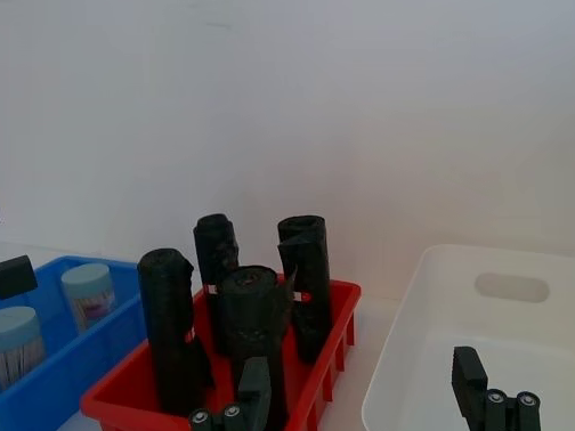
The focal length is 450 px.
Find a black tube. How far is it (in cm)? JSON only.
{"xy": [181, 365], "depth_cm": 39.3}
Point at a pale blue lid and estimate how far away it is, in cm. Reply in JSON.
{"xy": [14, 327], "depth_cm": 42.5}
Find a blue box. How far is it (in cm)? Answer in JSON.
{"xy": [31, 408], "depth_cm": 37.5}
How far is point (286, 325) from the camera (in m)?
0.36
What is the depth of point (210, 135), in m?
0.60
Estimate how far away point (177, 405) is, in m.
0.40
